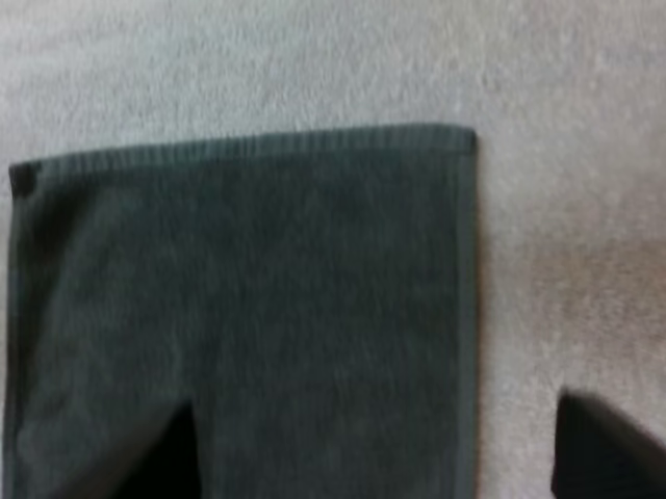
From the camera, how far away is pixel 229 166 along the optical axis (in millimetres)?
388

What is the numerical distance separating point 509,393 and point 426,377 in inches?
1.63

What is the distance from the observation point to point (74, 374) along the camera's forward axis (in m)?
0.399

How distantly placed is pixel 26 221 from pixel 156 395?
0.159m

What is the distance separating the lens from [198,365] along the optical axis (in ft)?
1.212

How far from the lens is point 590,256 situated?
0.309 m

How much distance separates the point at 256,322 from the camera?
1.183ft

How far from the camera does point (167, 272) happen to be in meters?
0.387

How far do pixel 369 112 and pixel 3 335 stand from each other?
289 millimetres

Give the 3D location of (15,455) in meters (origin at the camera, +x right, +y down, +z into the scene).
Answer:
(-0.210, 0.127, 0.412)

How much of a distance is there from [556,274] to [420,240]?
2.76 inches

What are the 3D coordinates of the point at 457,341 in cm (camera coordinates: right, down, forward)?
(6.0, 4.2, 32.4)

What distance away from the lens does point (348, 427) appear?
1.094ft

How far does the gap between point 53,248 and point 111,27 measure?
15.9cm

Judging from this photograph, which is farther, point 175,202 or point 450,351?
point 175,202

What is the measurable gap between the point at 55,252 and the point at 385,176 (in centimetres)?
22.7

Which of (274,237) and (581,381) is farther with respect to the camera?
(274,237)

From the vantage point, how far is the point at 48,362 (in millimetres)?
409

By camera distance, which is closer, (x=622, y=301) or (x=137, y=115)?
(x=622, y=301)

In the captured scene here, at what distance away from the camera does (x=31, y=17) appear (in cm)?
47.3

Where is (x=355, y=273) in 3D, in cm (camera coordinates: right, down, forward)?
(0.8, 0.8, 34.6)
